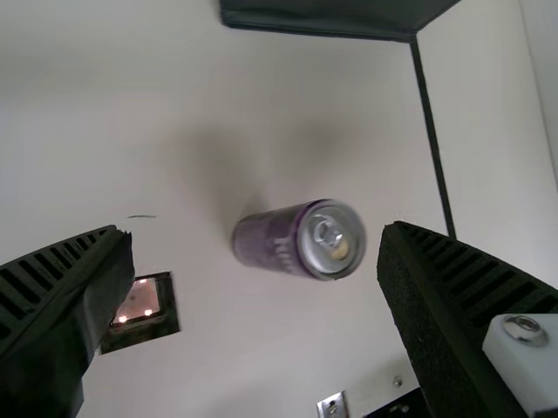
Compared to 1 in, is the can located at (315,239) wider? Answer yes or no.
yes
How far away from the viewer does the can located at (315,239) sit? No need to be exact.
9 in
